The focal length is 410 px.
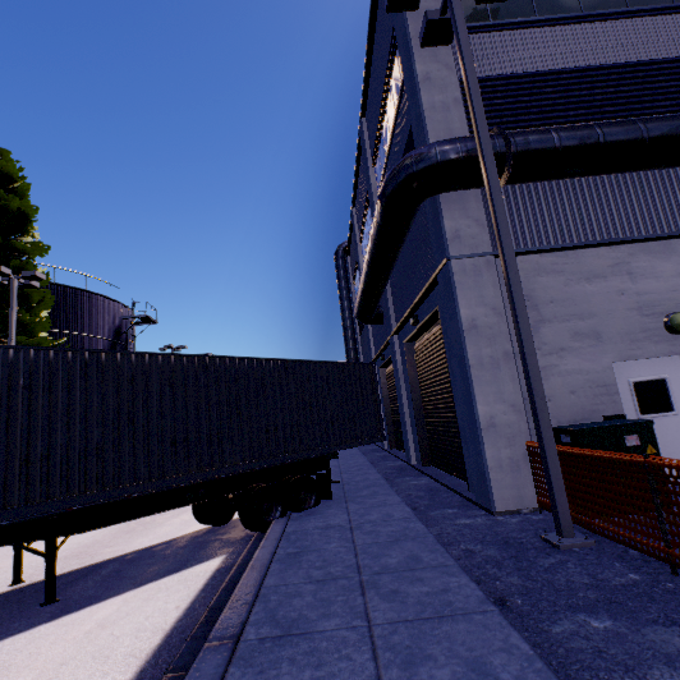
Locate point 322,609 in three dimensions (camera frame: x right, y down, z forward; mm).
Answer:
(-187, 2854, 4369)

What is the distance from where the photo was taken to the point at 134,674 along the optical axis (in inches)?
157

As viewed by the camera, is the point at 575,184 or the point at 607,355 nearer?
the point at 607,355

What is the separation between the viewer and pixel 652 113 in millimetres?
9613

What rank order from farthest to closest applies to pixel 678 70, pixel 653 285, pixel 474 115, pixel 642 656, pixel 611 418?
pixel 678 70, pixel 653 285, pixel 611 418, pixel 474 115, pixel 642 656

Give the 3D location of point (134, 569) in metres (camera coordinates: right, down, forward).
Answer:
(-3.65, 4.07, 7.20)

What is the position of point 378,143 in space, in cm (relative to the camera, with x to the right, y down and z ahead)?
(154, -783, 1627)

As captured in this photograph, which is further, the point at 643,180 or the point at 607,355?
the point at 643,180

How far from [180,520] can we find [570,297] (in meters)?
11.0

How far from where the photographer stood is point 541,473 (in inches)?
317

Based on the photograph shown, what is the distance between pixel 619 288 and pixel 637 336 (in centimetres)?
107

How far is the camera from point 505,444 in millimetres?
7939

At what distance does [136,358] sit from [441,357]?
8.02 metres

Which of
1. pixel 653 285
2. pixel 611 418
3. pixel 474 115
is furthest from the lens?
pixel 653 285

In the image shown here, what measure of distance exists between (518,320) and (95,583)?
319 inches

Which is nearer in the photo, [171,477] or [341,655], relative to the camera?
[341,655]

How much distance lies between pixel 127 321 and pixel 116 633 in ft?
97.6

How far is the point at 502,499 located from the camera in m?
7.75

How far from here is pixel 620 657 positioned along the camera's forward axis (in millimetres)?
3348

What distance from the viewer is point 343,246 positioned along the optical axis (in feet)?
109

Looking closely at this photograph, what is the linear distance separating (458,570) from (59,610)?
556cm

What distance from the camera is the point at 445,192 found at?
8.29 metres

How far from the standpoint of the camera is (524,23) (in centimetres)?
1002
